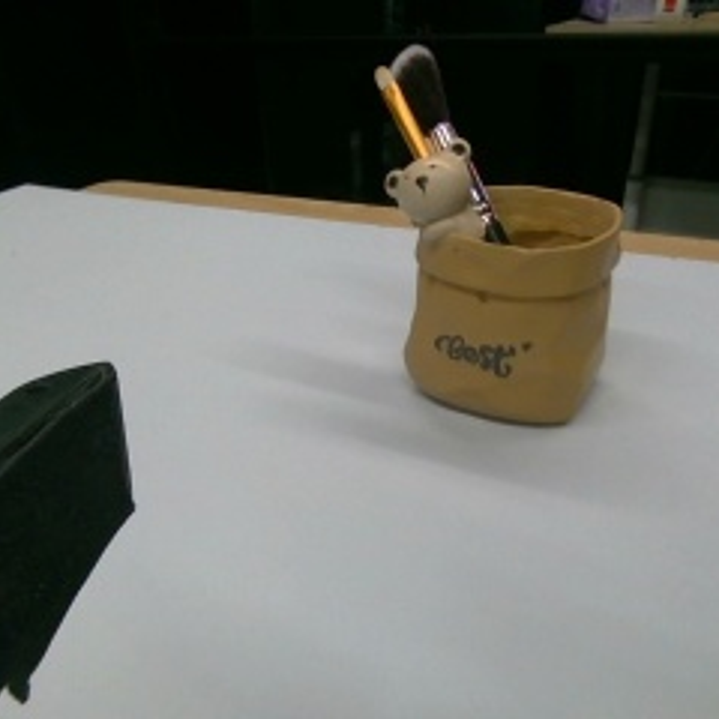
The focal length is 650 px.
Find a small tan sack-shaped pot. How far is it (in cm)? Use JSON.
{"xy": [507, 337], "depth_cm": 24.0}
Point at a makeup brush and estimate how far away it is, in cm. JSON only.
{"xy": [414, 67], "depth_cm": 26.2}
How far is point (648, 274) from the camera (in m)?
0.386
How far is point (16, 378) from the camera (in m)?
0.324
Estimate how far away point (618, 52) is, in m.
0.985
